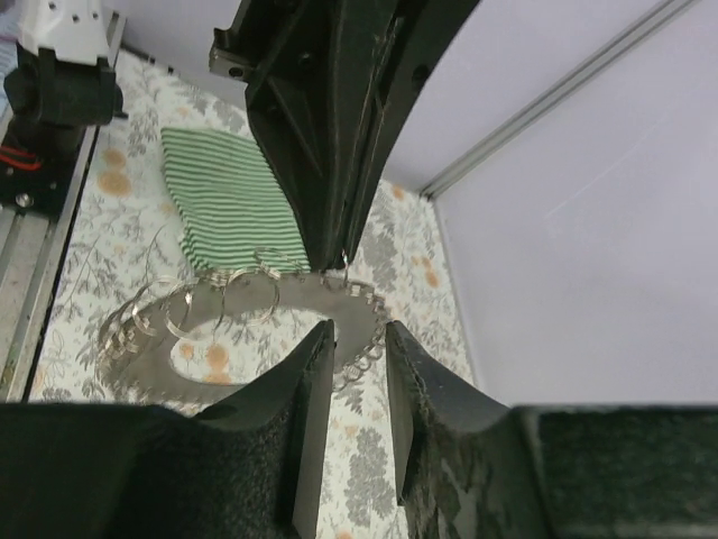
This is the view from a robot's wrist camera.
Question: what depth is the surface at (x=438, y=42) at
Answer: Around 155 mm

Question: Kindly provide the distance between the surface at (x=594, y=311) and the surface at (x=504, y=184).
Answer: Around 348 mm

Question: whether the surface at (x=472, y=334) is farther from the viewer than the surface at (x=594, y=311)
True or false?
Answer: True

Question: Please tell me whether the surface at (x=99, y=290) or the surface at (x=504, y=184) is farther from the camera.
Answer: The surface at (x=504, y=184)

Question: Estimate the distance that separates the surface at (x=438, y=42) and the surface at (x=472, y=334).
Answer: Around 827 mm

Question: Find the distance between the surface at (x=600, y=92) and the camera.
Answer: Around 832 mm

